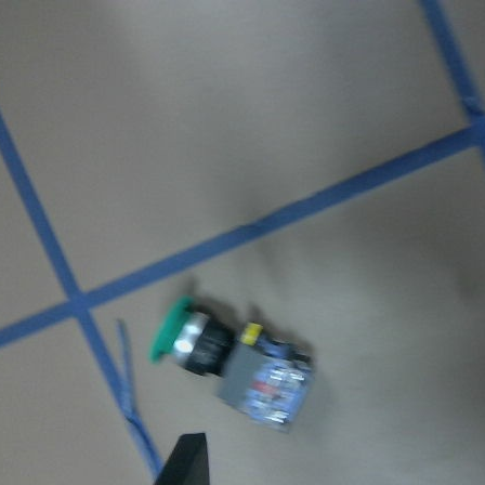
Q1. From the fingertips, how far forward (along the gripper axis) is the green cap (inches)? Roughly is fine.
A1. roughly 4 inches

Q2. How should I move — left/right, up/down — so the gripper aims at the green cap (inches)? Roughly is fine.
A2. left: 3 inches; up: 1 inch

